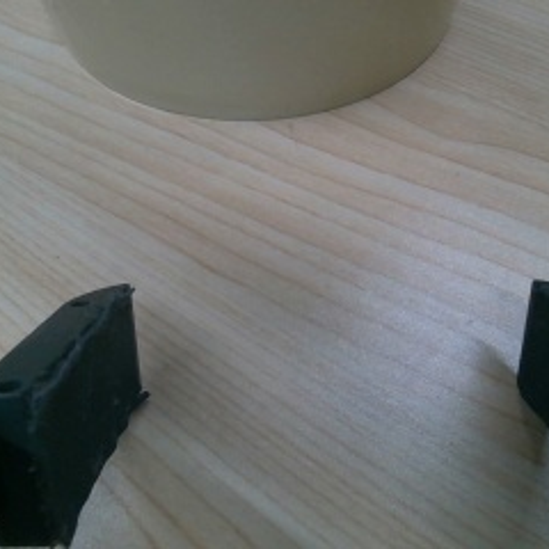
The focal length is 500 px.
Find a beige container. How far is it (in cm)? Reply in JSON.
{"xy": [250, 58], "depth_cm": 12.0}
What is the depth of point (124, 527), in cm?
9.0
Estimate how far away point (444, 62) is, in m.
0.150
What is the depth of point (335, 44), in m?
0.121
